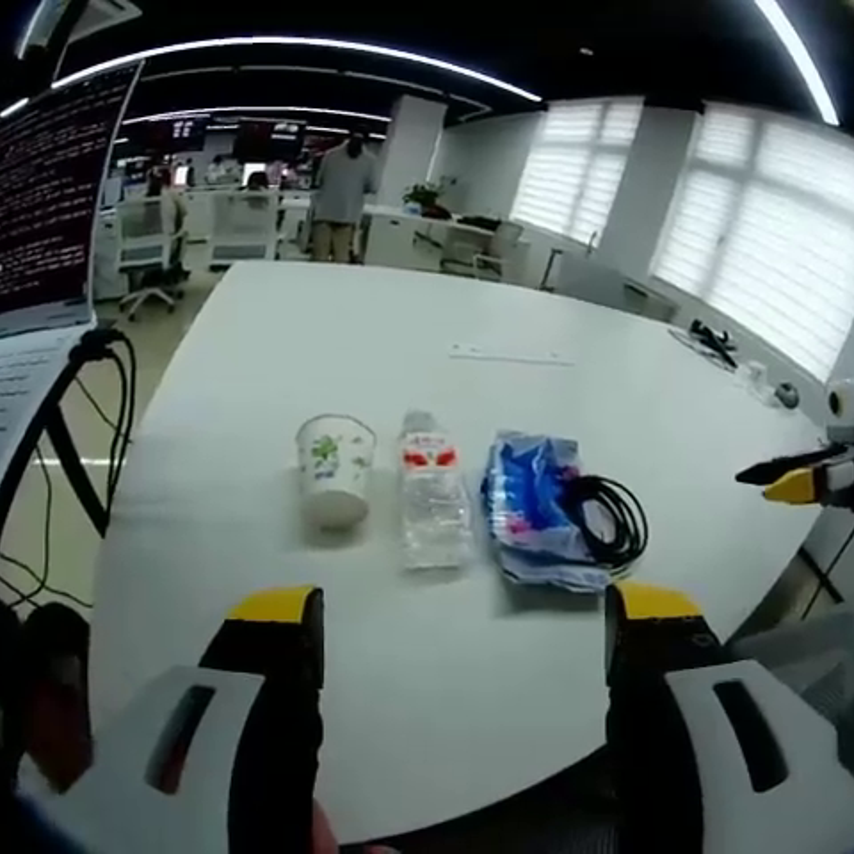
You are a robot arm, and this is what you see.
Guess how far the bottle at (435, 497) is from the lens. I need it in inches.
Approx. 12.0 inches.

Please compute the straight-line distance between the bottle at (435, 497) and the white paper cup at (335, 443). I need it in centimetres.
Approx. 9.3 centimetres.

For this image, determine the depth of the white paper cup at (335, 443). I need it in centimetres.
Approx. 29.6 centimetres.

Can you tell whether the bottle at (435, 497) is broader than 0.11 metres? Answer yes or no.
No.

